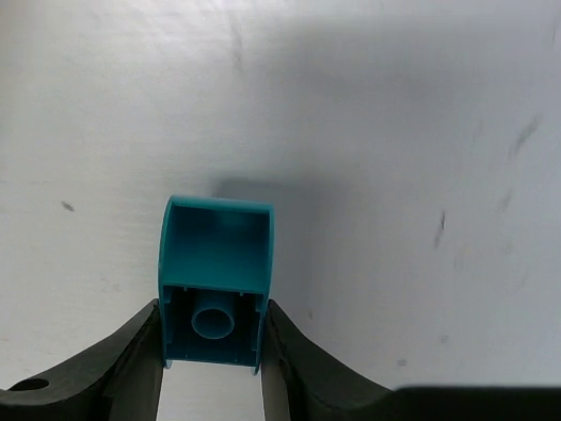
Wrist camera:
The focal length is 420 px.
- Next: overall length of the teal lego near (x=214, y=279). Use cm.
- Roughly 5 cm.
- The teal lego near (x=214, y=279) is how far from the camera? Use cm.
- 12 cm or so.
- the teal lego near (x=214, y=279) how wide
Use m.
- The teal lego near (x=214, y=279): about 0.03 m.
